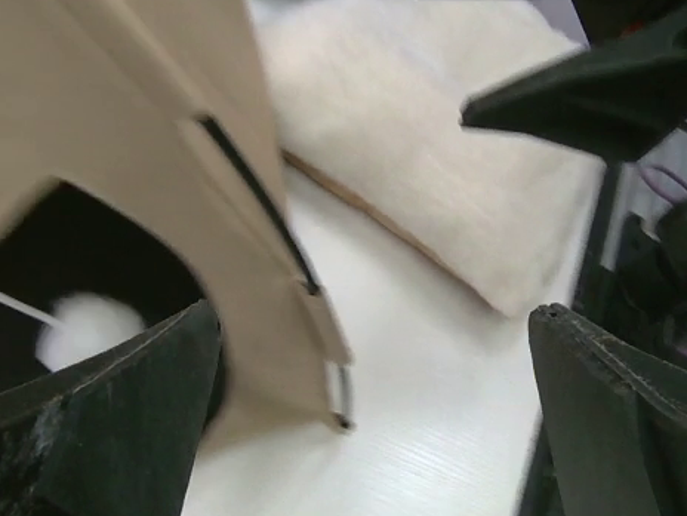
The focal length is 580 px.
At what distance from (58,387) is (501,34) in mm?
604

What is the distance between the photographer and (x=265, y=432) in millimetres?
439

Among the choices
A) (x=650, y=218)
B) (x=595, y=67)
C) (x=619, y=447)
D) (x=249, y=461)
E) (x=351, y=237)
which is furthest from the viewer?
(x=650, y=218)

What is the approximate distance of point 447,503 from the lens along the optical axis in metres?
0.446

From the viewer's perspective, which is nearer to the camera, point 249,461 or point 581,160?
point 249,461

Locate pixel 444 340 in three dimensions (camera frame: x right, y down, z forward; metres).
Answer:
(0.091, 0.073, 0.512)

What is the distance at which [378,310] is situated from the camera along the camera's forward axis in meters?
0.510

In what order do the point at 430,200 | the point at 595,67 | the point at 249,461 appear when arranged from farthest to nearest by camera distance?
the point at 430,200, the point at 249,461, the point at 595,67

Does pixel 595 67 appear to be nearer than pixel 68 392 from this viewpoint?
No

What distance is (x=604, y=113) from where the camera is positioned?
213 mm

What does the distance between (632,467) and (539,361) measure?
54 mm

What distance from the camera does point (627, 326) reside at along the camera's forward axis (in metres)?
0.559

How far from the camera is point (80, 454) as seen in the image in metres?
0.092

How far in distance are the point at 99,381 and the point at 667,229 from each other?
52.0 cm

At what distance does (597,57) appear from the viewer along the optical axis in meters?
0.193

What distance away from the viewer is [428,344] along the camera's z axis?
0.506 m

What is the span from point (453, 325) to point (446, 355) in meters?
0.031

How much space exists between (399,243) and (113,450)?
0.459m

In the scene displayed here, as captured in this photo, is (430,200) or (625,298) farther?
(625,298)

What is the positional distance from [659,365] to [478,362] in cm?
42.7

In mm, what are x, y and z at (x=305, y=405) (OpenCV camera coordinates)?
(-26, 105, 419)

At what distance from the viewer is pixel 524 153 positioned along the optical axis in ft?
1.619

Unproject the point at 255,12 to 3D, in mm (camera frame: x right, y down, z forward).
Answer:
(-95, -265, 631)
